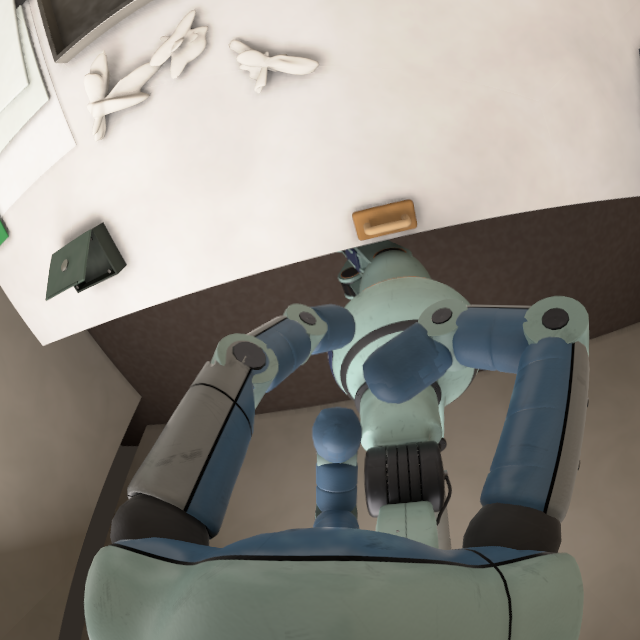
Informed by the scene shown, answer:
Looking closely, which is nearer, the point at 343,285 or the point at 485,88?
the point at 485,88

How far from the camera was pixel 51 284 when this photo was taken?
604 millimetres

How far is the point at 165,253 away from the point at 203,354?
133.2 cm

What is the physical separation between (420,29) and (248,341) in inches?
25.75

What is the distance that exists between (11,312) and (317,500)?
2.095 m

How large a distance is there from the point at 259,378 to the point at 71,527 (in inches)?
87.65

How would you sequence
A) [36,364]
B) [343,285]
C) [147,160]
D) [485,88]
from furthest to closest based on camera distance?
1. [36,364]
2. [343,285]
3. [147,160]
4. [485,88]

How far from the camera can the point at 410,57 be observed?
44.0 centimetres

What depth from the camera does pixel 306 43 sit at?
434mm

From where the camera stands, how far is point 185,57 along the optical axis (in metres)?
0.426

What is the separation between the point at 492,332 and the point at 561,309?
1.9 cm

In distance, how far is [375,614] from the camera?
0.060ft

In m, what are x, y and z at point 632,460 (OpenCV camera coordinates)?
(1.726, 0.776, 1.065)

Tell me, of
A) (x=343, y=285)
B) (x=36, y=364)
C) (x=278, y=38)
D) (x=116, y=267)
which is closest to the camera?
(x=278, y=38)

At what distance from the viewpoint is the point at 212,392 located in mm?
69

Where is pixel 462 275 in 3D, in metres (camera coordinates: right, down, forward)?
(0.732, -0.229, 1.544)

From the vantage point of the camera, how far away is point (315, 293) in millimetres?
1640

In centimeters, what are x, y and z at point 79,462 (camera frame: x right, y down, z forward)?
(-150.2, 89.0, 149.3)

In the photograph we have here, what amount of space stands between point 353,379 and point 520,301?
1505 mm

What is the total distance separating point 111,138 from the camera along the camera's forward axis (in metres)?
0.525

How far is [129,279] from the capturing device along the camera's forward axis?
747 mm

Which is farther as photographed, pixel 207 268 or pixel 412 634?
pixel 207 268
